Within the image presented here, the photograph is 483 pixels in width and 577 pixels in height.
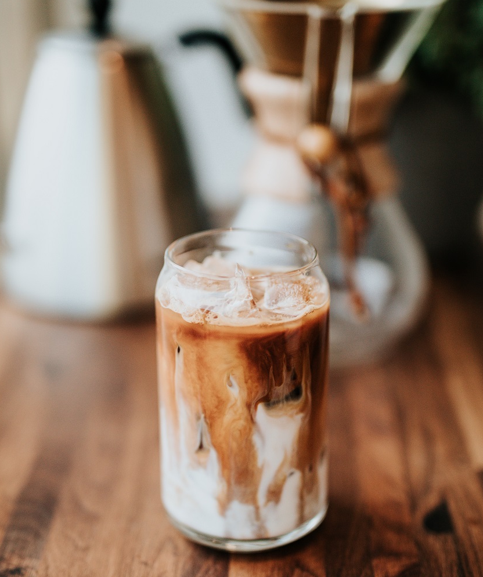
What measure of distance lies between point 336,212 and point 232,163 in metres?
0.50

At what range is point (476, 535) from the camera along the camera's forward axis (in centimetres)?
47

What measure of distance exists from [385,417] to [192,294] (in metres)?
0.28

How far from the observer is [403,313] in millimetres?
707

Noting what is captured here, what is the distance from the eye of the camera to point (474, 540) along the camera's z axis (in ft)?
1.51

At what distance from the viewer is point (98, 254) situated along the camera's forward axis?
0.73m

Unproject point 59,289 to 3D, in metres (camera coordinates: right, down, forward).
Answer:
(-0.20, 0.00, 0.75)

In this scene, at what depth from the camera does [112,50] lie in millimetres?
721

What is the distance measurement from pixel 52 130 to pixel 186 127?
0.16 meters

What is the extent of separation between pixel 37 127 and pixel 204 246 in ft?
1.18

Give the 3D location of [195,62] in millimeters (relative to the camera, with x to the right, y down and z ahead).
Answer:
(-70, -348, 1074)

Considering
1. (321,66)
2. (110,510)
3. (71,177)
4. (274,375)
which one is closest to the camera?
(274,375)

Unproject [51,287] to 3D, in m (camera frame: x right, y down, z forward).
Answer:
(-0.20, 0.00, 0.75)

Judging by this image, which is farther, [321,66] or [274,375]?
[321,66]

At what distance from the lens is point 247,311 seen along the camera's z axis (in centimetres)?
40

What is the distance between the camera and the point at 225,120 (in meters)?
1.11

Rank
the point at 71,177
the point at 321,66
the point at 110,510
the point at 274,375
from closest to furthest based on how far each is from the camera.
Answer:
the point at 274,375, the point at 110,510, the point at 321,66, the point at 71,177

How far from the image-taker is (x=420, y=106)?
78cm

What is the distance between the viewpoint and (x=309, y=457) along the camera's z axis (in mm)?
437

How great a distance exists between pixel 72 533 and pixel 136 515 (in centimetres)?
4

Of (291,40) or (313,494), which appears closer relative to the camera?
(313,494)

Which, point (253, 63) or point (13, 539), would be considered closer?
point (13, 539)

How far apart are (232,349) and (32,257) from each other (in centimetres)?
42
